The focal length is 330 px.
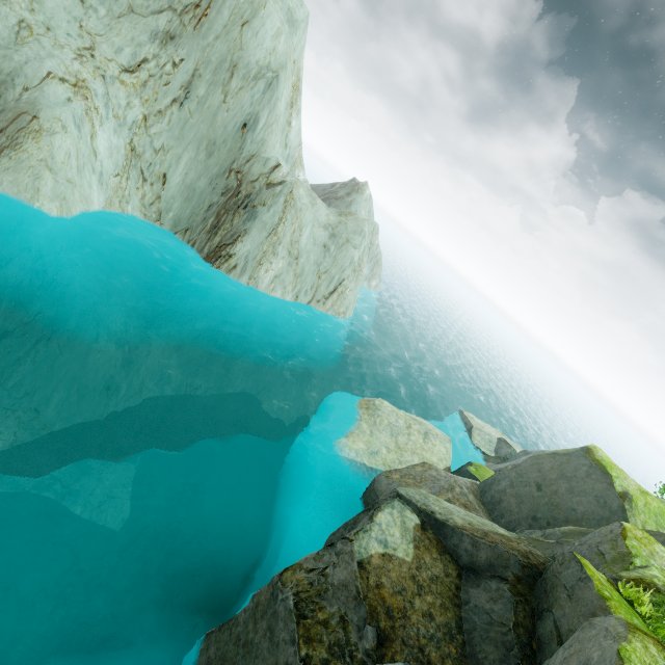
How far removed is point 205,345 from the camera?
65.4 feet

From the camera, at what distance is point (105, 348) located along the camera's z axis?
15766mm

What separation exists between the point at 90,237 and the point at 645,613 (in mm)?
21039

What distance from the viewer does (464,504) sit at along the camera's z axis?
11398mm

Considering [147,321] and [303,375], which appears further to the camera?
[303,375]

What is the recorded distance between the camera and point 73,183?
1408 centimetres

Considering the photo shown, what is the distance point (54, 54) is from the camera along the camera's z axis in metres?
13.2

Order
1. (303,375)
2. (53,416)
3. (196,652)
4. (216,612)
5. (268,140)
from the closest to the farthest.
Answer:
1. (196,652)
2. (216,612)
3. (53,416)
4. (268,140)
5. (303,375)

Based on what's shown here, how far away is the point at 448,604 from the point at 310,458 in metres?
8.03

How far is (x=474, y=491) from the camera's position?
13484 mm

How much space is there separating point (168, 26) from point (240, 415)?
20805 millimetres

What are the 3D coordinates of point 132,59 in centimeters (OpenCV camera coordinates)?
(-930, -1268, 1545)

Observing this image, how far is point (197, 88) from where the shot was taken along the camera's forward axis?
16844 millimetres

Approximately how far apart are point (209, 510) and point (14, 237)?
1330 centimetres

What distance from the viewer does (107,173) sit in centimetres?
1590

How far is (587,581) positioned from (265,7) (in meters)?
24.2

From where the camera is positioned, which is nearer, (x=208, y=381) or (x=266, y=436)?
(x=208, y=381)

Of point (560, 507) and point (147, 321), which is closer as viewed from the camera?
point (560, 507)

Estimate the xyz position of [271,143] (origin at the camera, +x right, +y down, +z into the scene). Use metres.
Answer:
(-3.45, -10.71, 18.88)

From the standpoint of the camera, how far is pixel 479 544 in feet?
22.4

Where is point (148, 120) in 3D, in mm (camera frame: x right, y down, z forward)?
(-9161, -10555, 16516)

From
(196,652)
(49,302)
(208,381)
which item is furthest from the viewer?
(208,381)

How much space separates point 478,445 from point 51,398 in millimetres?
25498
